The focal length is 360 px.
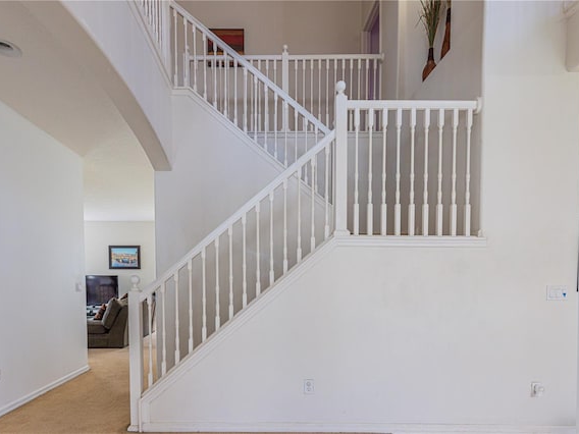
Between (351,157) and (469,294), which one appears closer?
(469,294)

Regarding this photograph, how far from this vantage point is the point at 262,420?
261cm

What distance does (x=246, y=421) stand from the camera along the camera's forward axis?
262cm

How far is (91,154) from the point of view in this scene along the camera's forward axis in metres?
4.18

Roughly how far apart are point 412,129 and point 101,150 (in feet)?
11.0

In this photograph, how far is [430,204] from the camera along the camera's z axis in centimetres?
352

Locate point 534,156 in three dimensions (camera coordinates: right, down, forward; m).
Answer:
(1.74, -0.43, 2.58)

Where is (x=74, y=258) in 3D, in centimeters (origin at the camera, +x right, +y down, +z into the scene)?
(-237, 46, 403)

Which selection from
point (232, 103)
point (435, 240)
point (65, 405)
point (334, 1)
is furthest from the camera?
point (334, 1)

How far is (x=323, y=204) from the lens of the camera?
361cm

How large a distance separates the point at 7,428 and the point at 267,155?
10.2 feet

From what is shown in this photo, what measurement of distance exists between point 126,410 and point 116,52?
9.12ft

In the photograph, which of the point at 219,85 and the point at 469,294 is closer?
the point at 469,294

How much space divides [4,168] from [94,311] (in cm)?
470

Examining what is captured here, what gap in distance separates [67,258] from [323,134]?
10.0ft

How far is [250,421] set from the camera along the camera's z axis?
262cm

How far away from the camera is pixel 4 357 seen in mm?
3010

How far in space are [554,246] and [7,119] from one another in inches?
173

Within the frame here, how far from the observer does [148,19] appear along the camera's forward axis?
9.47ft

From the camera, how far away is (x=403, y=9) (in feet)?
13.6

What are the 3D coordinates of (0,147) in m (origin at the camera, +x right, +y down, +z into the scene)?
(-2.38, -0.58, 3.01)

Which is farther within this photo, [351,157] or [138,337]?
[351,157]

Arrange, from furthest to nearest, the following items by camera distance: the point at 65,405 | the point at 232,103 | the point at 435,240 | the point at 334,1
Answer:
the point at 334,1
the point at 232,103
the point at 65,405
the point at 435,240
